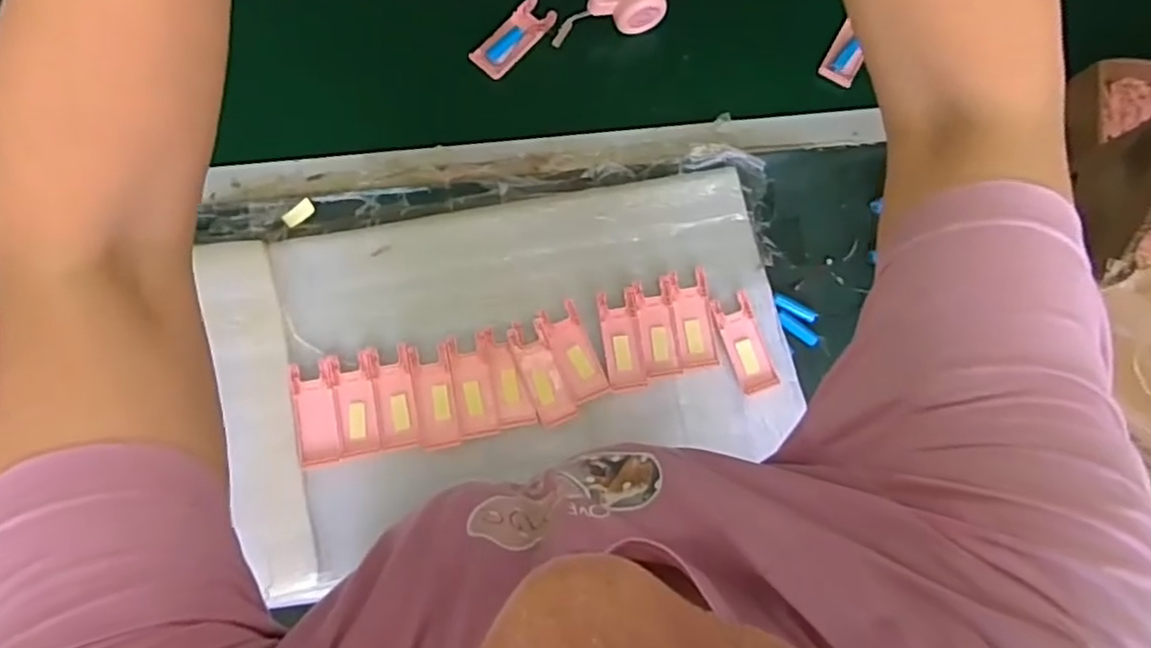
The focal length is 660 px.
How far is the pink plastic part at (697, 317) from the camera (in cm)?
68.6
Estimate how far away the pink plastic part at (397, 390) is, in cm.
67.1
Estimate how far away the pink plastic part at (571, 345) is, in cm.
67.3
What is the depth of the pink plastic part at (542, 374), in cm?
66.7
